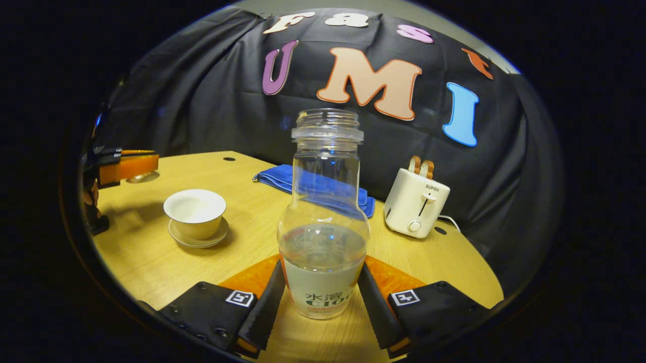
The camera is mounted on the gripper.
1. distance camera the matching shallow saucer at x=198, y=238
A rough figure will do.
Approximately 16 centimeters
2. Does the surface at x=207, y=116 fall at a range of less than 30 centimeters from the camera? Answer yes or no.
No
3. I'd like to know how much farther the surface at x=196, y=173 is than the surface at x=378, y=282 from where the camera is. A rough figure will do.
Approximately 30 centimeters
